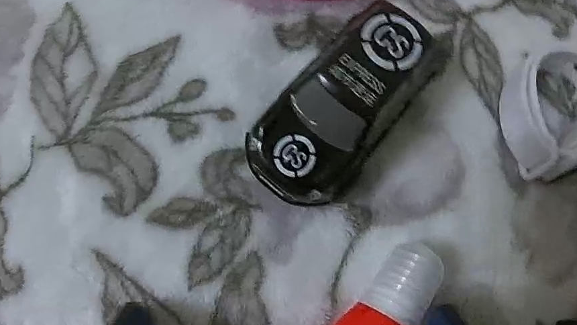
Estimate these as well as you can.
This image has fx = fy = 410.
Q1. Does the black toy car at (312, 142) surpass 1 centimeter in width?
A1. yes

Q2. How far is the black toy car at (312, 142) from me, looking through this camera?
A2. 11.4 centimeters

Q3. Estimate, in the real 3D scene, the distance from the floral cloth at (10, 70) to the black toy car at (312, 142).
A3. 11.5 centimeters

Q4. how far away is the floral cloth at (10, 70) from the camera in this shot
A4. 12.4 centimeters

